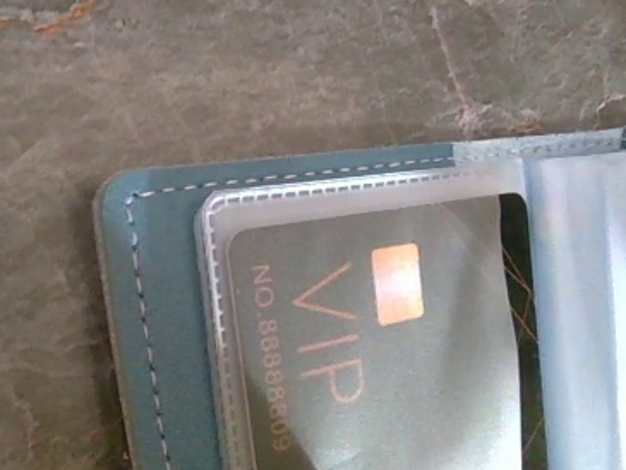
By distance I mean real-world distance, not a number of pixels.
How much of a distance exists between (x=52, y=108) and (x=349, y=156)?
41 mm

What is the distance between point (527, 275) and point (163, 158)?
0.061 m

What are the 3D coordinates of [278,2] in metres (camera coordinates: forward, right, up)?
(0.103, -0.005, 0.034)

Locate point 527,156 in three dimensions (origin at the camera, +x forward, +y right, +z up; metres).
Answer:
(0.115, 0.035, 0.012)

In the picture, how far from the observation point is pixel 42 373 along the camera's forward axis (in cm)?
8.1

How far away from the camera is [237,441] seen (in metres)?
0.085

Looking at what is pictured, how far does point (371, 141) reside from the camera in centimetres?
11.0

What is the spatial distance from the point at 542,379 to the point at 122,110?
0.259 ft

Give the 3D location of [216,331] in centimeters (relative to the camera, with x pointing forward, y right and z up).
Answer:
(8.4, -1.2, -1.2)

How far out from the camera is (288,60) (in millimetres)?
103

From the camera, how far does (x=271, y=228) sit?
0.292 feet

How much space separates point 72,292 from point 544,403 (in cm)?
7.8

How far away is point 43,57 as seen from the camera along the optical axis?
8.4cm

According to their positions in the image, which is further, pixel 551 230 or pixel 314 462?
pixel 551 230

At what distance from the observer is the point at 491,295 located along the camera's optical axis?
0.355 feet

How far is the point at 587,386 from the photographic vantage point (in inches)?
4.68

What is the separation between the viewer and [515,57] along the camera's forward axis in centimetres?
12.7

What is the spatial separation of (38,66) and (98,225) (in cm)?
2.2

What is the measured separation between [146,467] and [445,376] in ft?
0.153

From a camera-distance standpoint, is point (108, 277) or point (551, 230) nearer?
point (108, 277)
